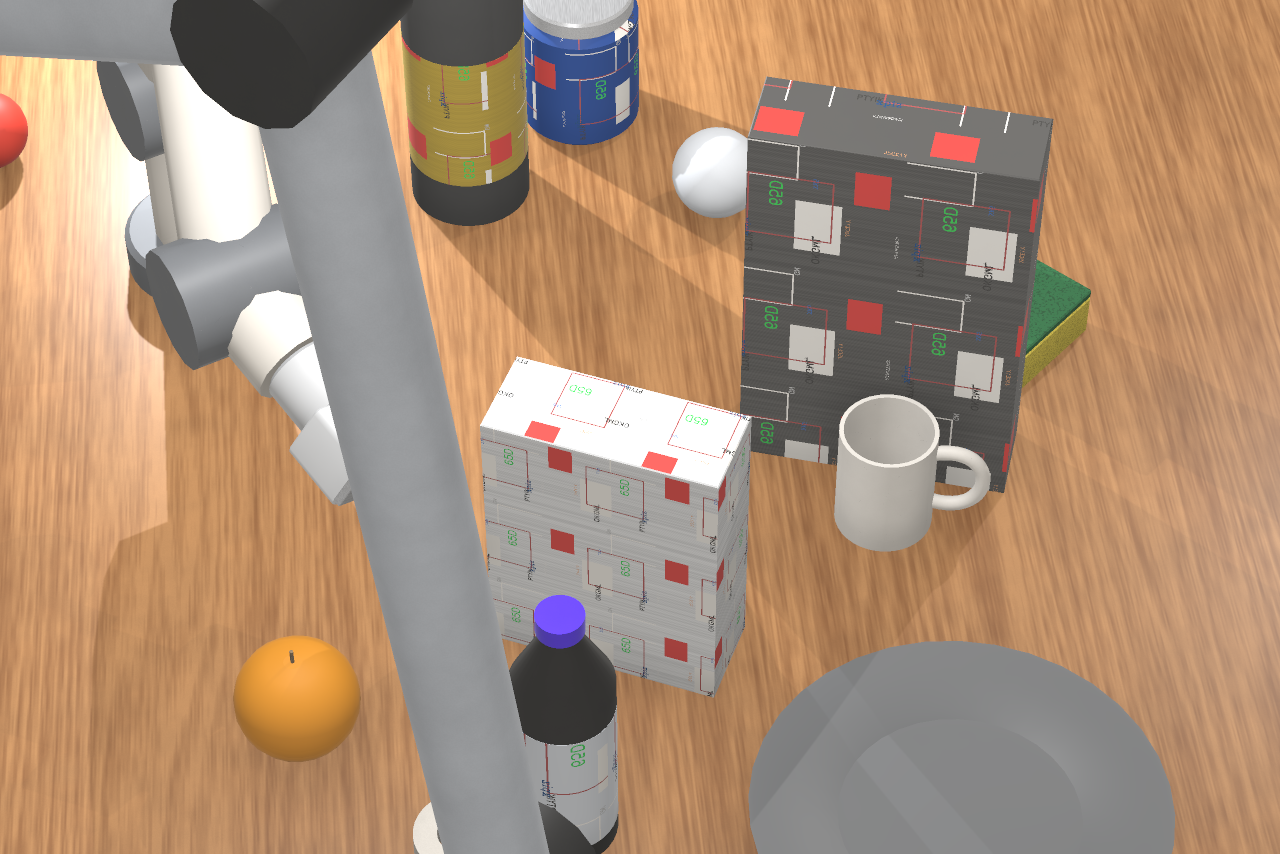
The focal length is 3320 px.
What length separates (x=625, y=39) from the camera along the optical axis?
245.6cm

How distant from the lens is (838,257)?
214.8 cm

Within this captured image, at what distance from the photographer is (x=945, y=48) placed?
2593 millimetres

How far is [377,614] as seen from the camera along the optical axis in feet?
7.227

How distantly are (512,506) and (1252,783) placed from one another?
0.502 meters

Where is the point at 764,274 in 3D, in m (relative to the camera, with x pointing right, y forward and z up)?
(0.082, 2.174, 0.100)

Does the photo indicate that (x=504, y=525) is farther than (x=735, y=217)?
No

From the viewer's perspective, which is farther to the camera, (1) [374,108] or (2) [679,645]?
(2) [679,645]

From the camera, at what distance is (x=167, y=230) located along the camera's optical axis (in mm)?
2379

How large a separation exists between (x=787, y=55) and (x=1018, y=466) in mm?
458

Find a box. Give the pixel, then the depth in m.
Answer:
[619, 519], 2.058 m

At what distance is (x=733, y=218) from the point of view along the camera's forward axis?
246.2 centimetres

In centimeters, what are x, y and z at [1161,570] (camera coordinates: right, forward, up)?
(35.0, 222.7, -9.6)

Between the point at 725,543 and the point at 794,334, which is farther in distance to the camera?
the point at 794,334

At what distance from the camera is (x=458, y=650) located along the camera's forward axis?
171.3 cm

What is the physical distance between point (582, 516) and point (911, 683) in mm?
252

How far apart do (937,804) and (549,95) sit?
26.54 inches

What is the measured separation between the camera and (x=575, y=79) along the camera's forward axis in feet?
8.078
